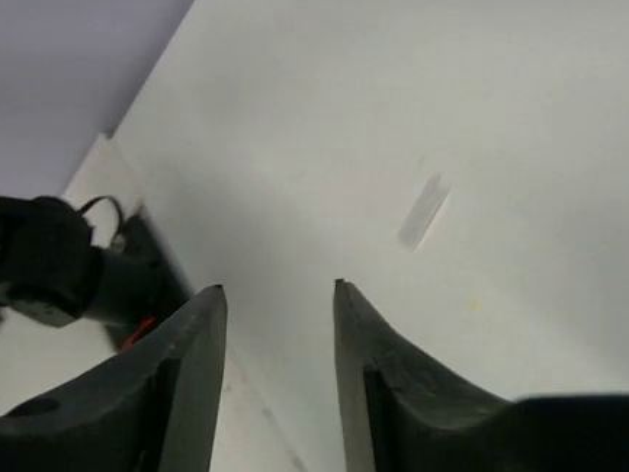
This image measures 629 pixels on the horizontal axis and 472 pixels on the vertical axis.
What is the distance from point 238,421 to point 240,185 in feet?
0.620

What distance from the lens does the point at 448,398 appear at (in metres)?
0.077

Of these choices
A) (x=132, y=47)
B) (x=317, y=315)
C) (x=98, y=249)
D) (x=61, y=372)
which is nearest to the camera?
(x=317, y=315)

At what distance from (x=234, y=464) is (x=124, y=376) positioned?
325 millimetres

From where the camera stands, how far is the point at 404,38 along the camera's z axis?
15.49 inches

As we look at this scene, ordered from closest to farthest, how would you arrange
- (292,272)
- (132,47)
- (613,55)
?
(613,55), (292,272), (132,47)

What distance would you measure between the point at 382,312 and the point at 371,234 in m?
0.052

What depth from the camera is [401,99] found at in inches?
14.91

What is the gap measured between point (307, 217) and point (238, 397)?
5.28 inches

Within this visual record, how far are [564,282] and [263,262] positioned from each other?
21.9 cm

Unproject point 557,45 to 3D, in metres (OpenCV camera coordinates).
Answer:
(0.131, -0.103, 0.310)

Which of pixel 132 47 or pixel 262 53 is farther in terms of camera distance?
pixel 132 47

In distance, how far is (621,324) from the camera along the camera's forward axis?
24.9 centimetres

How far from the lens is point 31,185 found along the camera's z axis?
0.707m

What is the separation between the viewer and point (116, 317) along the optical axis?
46.7 cm

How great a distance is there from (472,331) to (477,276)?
2.9cm

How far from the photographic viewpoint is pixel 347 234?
0.376m

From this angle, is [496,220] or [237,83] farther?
[237,83]

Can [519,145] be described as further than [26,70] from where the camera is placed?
No

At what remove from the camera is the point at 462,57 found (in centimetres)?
35.2

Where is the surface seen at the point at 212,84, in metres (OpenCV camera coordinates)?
(-0.101, -0.150, 0.563)

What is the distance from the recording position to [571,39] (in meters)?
0.305

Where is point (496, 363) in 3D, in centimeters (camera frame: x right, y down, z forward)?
(8.8, 6.2, 28.3)
